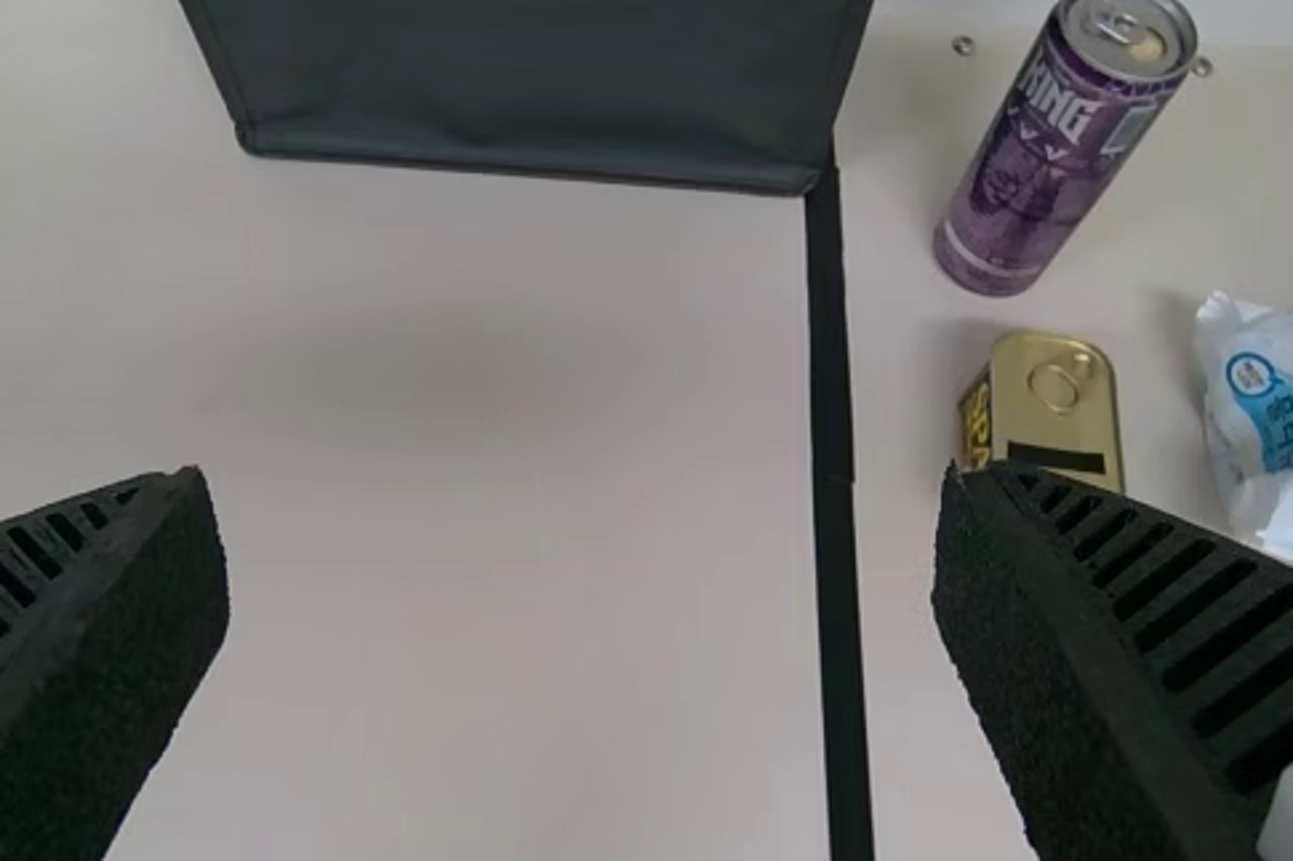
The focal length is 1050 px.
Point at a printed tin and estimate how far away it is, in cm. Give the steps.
Pixel: (1046, 406)
Edge pixels: (964, 395), (1117, 417)
Span in pixels = √((1117 − 964)² + (417 − 395)²) = 155 px
Actual span ≈ 6.4 cm
Depth = focal length × actual span / span in pixels = 1050 × 6.4 / 155 = 43.4 cm
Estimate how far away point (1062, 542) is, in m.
0.096
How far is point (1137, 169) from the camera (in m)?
0.569
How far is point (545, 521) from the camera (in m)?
0.455
